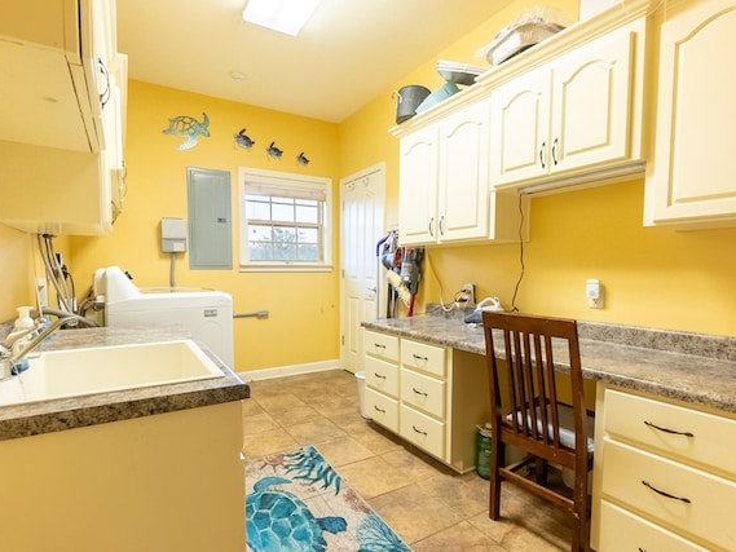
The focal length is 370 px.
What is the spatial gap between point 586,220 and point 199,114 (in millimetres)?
3333

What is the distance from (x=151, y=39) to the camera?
2588mm

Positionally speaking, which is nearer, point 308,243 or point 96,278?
point 96,278

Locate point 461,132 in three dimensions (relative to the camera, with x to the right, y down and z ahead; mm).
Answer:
(559, -867, 2246)

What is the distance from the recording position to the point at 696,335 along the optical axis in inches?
62.6

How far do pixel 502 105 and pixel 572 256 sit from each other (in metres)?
0.89

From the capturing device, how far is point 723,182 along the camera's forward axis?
1.29 m

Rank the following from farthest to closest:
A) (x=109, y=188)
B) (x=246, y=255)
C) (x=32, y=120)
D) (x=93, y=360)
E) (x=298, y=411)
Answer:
(x=246, y=255) → (x=298, y=411) → (x=109, y=188) → (x=93, y=360) → (x=32, y=120)

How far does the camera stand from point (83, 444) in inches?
30.2

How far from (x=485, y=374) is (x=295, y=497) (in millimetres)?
1218

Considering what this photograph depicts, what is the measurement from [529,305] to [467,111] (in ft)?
3.99

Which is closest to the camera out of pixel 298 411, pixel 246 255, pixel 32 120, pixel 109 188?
pixel 32 120

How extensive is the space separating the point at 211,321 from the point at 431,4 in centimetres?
264

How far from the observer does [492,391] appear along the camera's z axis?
169 cm

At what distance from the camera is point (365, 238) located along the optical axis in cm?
375

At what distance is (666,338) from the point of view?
167cm

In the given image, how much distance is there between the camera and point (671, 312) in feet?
5.51

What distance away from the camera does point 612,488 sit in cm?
136

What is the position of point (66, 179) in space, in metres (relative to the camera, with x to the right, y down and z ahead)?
(-1.08, -0.35, 1.28)

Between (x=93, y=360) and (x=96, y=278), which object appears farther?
(x=96, y=278)

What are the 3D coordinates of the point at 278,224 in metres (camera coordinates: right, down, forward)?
(-0.96, -0.55, 3.92)

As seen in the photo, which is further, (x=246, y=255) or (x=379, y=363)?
(x=246, y=255)

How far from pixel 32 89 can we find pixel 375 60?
261 cm
